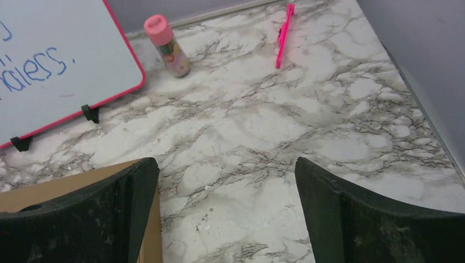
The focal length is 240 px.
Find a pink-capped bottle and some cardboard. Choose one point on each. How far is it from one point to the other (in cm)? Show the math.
Pink-capped bottle: pixel (159, 31), depth ≈ 39.5 cm
Cardboard: pixel (16, 199), depth ≈ 36.4 cm
Offset in the image plane ≈ 34.5 cm
Depth offset = 39.5 - 36.4 = 3.1 cm
Total distance = sqrt(offset in the image plane^2 + depth offset^2) = sqrt(34.5^2 + 3.1^2) = 34.6 cm
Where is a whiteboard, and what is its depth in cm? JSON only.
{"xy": [70, 65], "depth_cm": 44.0}
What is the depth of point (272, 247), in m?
0.345
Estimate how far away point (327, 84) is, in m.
0.442
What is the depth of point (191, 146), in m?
0.433
